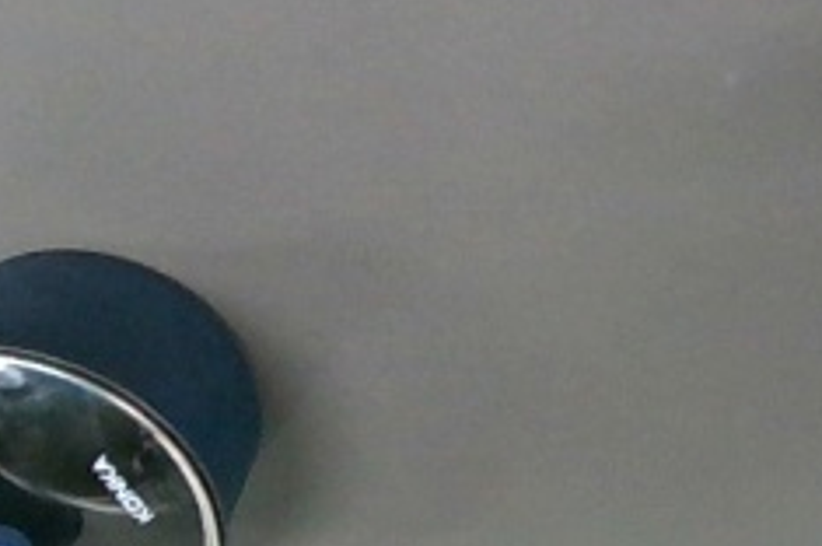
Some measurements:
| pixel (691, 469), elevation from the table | 0.000 m. |
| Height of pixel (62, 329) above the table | 0.054 m. |
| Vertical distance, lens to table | 0.502 m. |
